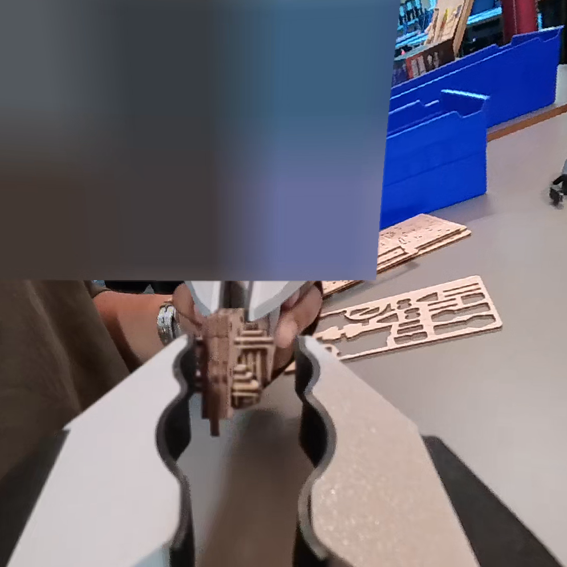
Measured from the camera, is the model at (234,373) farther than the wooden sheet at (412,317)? no
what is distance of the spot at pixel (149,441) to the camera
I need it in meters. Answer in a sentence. The camera sees the spot at pixel (149,441) at a depth of 0.084 m.
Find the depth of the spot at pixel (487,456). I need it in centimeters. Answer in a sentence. The range from the camera to the spot at pixel (487,456) is 23.5 cm.
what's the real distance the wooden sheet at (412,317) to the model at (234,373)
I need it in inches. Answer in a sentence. The vector from the wooden sheet at (412,317) to the model at (234,373) has a length of 10.7 in.
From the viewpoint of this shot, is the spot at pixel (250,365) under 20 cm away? yes
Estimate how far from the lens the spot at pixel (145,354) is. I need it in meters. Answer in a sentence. The estimated depth of the spot at pixel (145,354) from the camera is 0.381 m.
